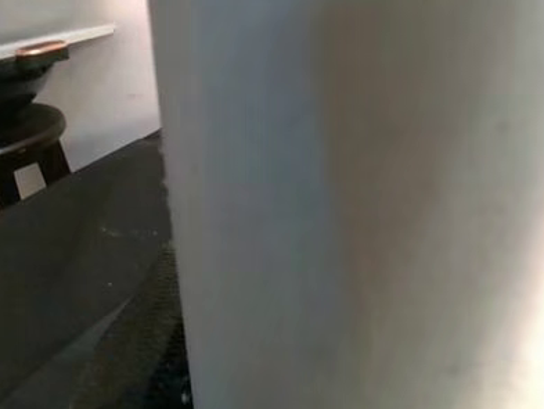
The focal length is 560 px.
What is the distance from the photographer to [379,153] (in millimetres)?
49

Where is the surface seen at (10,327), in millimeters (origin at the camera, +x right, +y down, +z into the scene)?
(-158, 74, 353)

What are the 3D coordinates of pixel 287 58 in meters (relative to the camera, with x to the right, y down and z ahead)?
(0.001, -0.012, 0.047)

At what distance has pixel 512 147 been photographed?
0.049 metres

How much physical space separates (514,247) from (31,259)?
0.415m

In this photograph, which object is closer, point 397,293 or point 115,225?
point 397,293

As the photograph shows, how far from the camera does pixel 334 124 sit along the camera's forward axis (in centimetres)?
4.9

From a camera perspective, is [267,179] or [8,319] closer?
[267,179]

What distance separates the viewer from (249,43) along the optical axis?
0.158 feet

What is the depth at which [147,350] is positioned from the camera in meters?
0.067

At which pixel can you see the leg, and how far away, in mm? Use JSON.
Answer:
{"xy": [403, 147], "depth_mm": 49}

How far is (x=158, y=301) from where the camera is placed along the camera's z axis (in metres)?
0.073

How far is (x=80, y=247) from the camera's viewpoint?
0.429 m

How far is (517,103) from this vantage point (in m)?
0.047

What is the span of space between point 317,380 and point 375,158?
0.024 m
